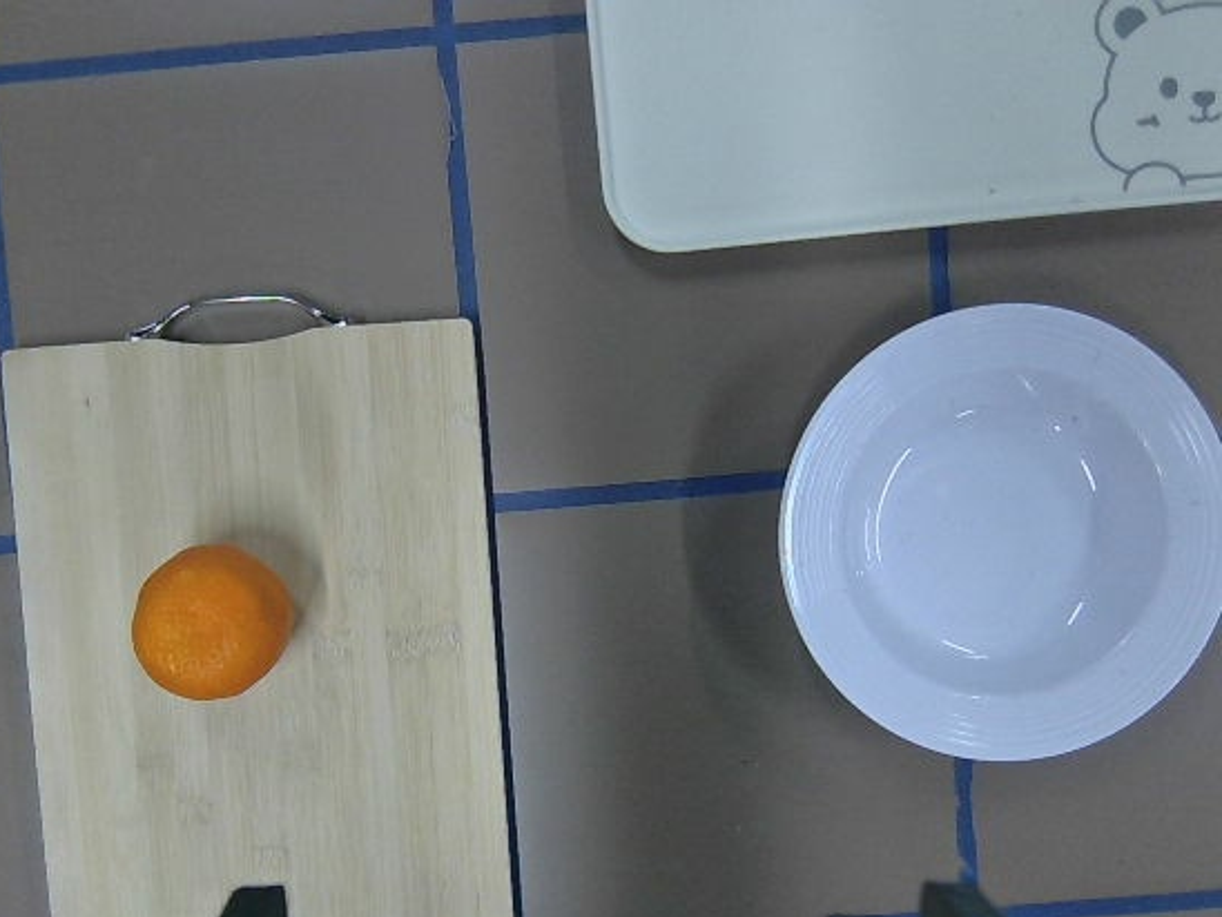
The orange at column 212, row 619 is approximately 7.3 cm in width.
